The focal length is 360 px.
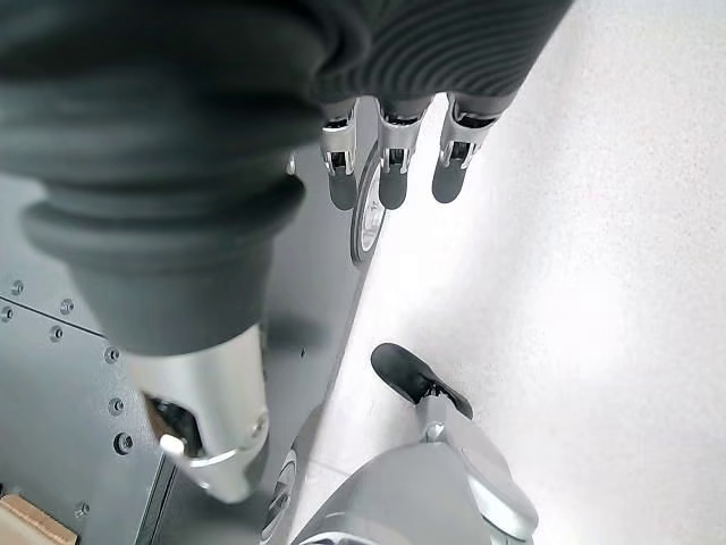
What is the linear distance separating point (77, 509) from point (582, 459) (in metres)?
0.66

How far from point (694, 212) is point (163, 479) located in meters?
0.81

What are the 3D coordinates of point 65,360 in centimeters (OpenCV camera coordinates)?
(-18.7, 4.7, 23.9)

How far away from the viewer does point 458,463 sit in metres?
0.30

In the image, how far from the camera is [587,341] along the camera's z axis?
0.59 m

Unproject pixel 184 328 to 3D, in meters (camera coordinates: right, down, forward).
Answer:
(-0.029, 0.007, 0.065)

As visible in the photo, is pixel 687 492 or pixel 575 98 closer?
pixel 687 492

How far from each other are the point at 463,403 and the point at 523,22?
61.4 cm

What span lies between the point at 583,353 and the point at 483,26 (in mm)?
654

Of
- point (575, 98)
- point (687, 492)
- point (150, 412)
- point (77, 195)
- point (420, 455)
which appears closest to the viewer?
point (77, 195)

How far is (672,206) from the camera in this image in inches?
23.13

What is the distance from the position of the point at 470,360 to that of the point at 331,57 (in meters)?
0.62

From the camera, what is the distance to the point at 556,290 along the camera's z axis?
0.61 metres

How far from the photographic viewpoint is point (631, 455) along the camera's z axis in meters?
0.56

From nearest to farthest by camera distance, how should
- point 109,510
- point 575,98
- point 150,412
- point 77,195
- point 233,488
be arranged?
point 77,195 → point 150,412 → point 233,488 → point 109,510 → point 575,98

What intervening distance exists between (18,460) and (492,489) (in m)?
0.35

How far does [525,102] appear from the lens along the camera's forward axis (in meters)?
0.66

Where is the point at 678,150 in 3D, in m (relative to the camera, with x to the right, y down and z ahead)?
(0.559, -0.234, 0.595)

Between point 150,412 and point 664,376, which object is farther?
point 664,376

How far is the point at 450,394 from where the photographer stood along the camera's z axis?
0.59 metres

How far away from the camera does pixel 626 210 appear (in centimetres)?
60.0

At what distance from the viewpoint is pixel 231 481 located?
9.8 cm

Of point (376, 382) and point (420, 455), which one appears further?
point (376, 382)
